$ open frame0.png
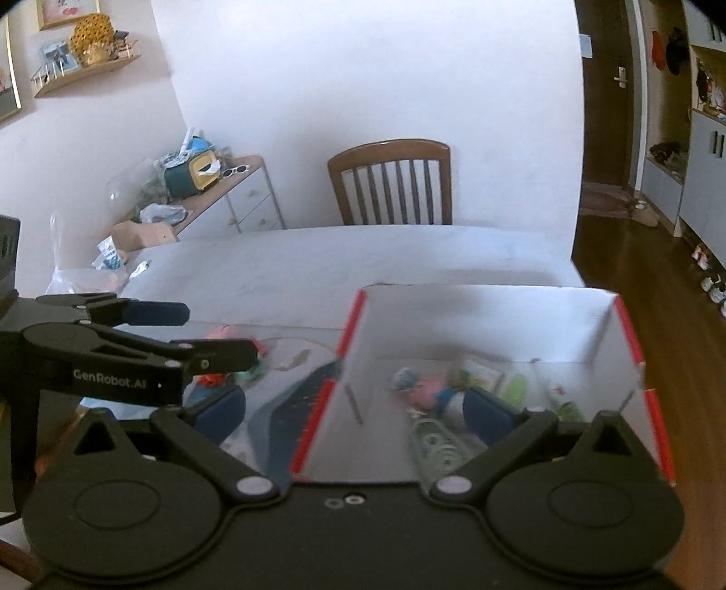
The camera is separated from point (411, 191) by 1229 millimetres.
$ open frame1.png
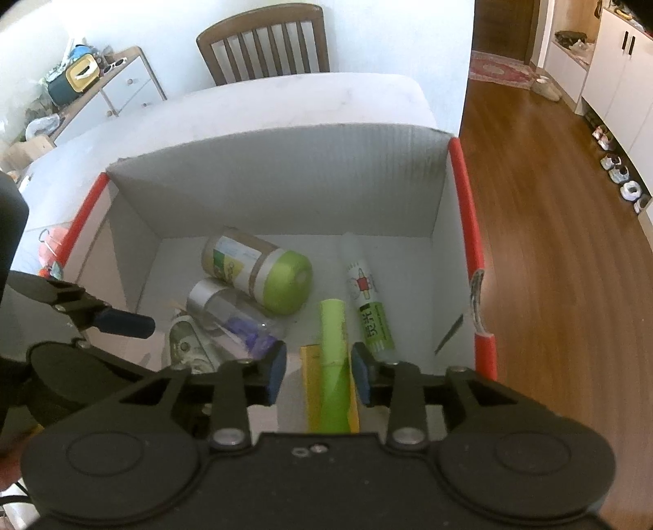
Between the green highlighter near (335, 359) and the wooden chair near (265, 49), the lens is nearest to the green highlighter.
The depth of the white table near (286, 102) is 378 millimetres.
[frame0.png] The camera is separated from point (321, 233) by 692 millimetres.
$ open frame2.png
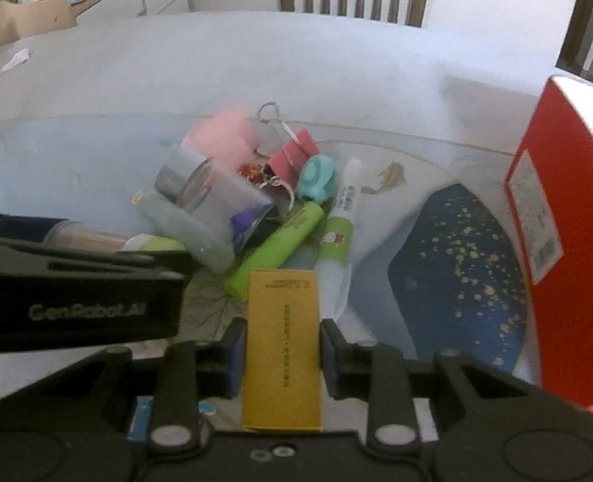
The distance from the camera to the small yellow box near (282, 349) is 128 millimetres.
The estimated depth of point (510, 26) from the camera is 940 millimetres.
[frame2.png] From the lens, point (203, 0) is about 1045 millimetres away.
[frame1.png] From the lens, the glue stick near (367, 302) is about 208 millimetres away.
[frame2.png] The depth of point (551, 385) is 174 millimetres.
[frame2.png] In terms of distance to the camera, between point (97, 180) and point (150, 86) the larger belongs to point (150, 86).
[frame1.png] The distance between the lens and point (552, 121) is 1347 millimetres.
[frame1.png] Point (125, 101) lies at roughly 826 millimetres from the camera.
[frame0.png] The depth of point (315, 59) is 958 millimetres.
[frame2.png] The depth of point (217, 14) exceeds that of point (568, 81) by 307 millimetres.
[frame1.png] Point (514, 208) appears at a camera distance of 1098 millimetres.
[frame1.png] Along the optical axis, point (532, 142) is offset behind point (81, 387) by 1192 millimetres.
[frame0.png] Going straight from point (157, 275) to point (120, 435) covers 806 millimetres.
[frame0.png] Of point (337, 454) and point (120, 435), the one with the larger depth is point (337, 454).
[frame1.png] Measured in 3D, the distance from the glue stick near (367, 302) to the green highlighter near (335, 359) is 78 millimetres.
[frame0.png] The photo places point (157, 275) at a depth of 731 millimetres.
